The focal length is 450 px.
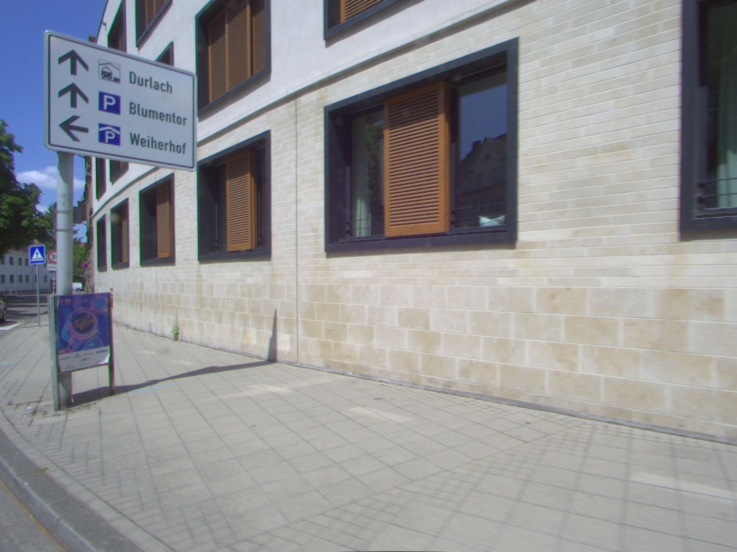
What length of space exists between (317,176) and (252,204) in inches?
89.0

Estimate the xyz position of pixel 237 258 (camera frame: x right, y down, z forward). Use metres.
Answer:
(-2.49, -0.32, 8.76)

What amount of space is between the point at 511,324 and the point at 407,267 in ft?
5.03

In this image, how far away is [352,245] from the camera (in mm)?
6378

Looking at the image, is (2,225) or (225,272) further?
(2,225)

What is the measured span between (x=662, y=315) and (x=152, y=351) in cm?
888

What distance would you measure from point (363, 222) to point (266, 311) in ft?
7.76

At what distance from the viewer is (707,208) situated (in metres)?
3.90

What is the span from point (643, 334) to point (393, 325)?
289 centimetres

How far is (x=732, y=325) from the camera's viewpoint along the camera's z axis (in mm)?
3533

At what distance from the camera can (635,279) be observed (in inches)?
158

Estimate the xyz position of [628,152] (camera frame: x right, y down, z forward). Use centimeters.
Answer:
(238, -109, 405)

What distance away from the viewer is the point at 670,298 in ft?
12.6

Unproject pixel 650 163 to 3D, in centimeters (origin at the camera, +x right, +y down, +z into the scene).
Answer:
(251, -97, 393)

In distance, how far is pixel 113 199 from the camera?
17080 mm

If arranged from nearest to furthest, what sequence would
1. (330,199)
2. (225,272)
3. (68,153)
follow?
1. (68,153)
2. (330,199)
3. (225,272)

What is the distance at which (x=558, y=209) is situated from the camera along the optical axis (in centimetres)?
445

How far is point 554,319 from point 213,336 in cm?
729

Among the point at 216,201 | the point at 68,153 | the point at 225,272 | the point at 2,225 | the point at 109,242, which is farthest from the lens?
the point at 2,225

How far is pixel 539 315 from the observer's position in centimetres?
458

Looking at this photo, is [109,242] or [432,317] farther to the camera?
[109,242]

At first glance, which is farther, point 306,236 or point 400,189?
point 306,236

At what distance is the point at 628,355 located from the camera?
4.03 meters
